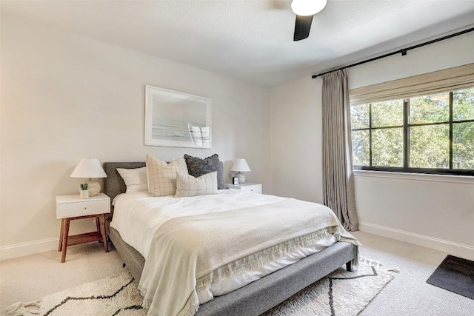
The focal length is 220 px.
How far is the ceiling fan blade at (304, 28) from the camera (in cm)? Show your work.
Edges: (303, 16), (300, 40)
True size ≈ 21.9 cm
Apparent size = sqrt((303 - 300)^2 + (40 - 16)^2) = 24 px
Depth = focal length * true size / apparent size = 220 * 21.9 / 24 = 200.8 cm
